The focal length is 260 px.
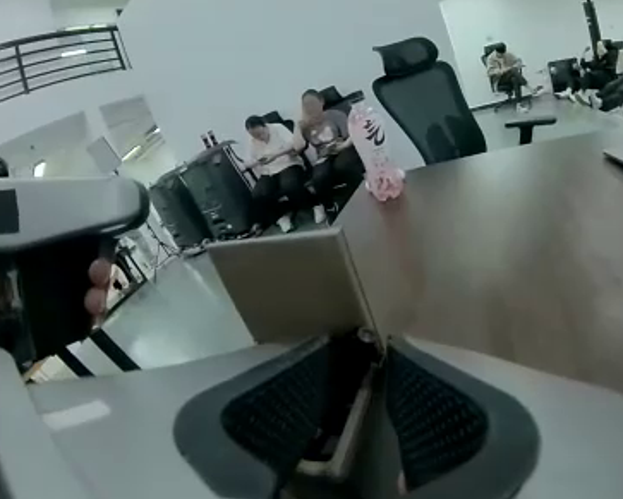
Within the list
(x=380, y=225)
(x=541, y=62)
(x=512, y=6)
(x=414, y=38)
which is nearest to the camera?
(x=380, y=225)

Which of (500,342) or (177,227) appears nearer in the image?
(500,342)

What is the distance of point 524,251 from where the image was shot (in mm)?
225

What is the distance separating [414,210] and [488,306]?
235 millimetres

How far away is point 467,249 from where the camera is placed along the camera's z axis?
0.899 feet

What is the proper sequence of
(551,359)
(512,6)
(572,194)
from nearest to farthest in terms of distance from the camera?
(551,359)
(572,194)
(512,6)

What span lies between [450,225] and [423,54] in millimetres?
1074

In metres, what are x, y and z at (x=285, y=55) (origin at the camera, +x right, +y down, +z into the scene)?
(-0.323, -1.817, 2.088)

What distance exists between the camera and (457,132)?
979mm

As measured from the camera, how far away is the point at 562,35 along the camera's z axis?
6.422ft

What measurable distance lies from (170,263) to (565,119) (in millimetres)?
5627

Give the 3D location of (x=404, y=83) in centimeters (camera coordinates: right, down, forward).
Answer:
(37.6, -71.3, 91.5)

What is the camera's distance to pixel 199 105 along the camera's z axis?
110.67 inches

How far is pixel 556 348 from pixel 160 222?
407.9 centimetres

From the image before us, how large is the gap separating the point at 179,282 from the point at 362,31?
3201mm

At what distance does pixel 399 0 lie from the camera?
4.662 ft

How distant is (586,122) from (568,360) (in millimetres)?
3601

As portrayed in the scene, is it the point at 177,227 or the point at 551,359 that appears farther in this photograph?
the point at 177,227

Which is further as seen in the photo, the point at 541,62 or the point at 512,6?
the point at 541,62

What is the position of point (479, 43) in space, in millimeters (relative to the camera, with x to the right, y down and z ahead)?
(2540, -3241, 2721)

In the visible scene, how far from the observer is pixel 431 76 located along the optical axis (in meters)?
0.940

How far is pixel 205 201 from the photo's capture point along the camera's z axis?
9.164ft

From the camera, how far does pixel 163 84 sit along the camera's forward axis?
285.5 cm
